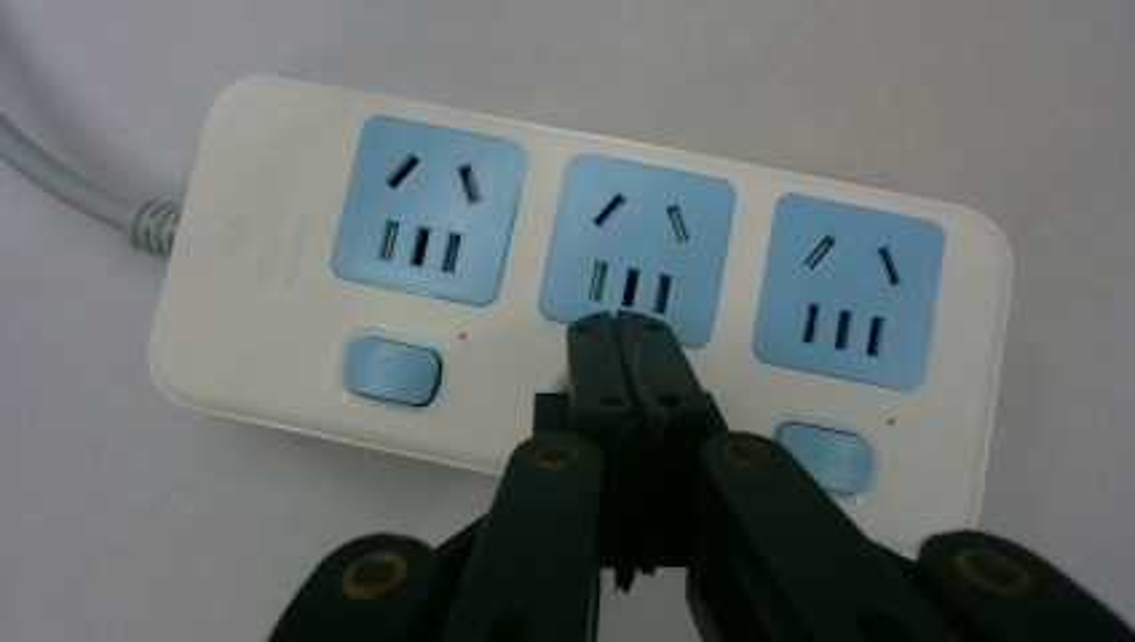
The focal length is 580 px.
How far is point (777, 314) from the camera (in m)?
0.11
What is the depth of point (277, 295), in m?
0.12
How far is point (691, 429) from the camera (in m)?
0.07
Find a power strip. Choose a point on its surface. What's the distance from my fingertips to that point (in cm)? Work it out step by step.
Where the fingertips would meet: pixel (617, 359), depth ≈ 11.4 cm
Power strip: pixel (269, 242), depth ≈ 11.9 cm
Forward = object depth − fingertip depth = 11.9 − 11.4 = 0.5 cm
Right of the fingertips ≈ -7.1 cm
Down from the fingertips ≈ -2.4 cm
Straight-line distance = √(forward² + right² + down²) = √(0.5² + (-7.1)² + (-2.4)²) = 7.5 cm
